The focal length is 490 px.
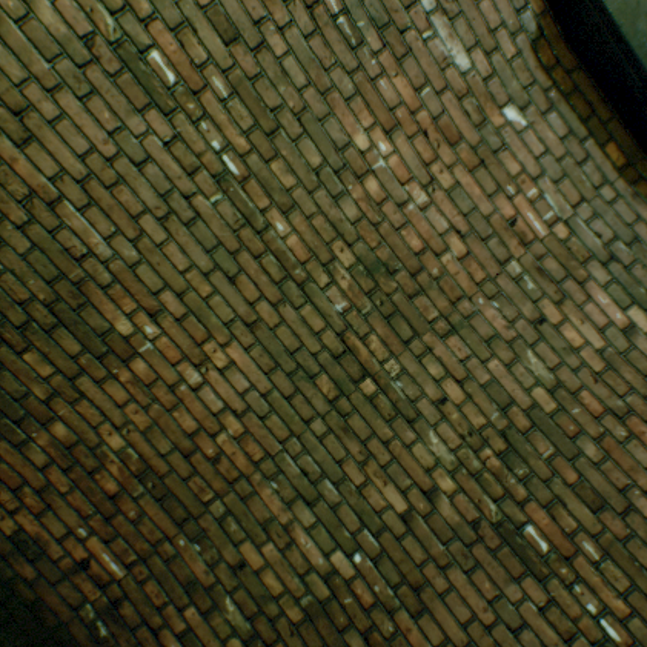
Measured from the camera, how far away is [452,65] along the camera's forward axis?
112 inches

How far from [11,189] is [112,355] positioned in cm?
92

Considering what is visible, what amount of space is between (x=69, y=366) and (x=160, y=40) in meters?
1.70

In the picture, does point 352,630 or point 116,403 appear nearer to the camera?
point 352,630

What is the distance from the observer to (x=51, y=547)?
275 centimetres

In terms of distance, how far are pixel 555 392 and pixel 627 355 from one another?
0.46 m

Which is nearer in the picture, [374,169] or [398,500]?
[398,500]

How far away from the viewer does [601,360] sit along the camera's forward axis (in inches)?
106

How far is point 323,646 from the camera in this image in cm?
252

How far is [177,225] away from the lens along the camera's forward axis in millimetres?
2748

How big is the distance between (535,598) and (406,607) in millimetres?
676

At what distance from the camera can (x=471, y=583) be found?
245 cm

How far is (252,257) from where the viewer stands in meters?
2.82

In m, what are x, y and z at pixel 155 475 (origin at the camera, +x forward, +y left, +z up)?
(2.78, 0.93, -0.87)

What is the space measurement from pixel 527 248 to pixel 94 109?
2.40 meters

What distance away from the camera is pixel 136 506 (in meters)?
2.77

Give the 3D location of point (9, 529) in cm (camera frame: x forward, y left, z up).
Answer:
(275, 171, -114)

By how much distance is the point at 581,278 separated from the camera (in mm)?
2796

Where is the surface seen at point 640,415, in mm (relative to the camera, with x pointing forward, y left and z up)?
(2545, -1749, -511)

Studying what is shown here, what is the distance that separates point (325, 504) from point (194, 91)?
89.8 inches

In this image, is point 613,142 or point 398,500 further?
point 613,142
